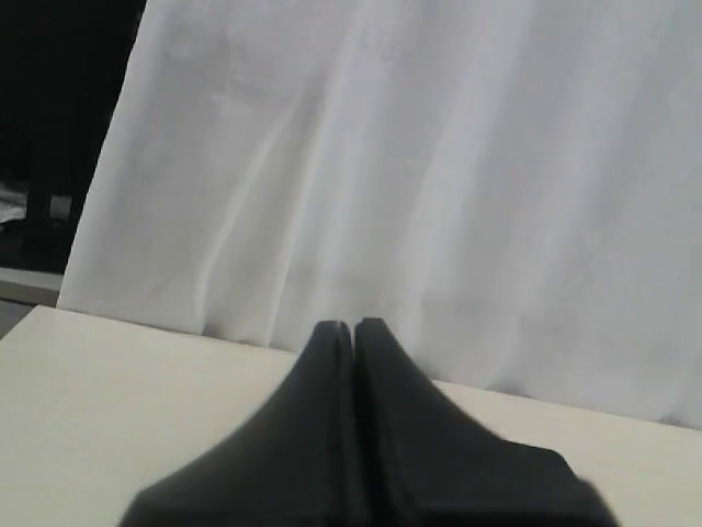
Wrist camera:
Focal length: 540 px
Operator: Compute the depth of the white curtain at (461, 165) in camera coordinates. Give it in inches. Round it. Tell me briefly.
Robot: The distance from the camera to the white curtain at (461, 165) is 26 in.
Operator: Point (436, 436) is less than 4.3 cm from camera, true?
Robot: no
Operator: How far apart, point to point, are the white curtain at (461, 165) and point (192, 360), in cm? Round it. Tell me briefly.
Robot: The Euclidean distance from the white curtain at (461, 165) to point (192, 360) measures 40 cm.
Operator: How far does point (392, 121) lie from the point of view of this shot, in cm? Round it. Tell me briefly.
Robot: In this image, the depth of point (392, 121) is roughly 64 cm.
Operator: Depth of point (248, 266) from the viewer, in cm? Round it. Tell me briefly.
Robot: The estimated depth of point (248, 266) from the camera is 67 cm.
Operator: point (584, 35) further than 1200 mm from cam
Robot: no
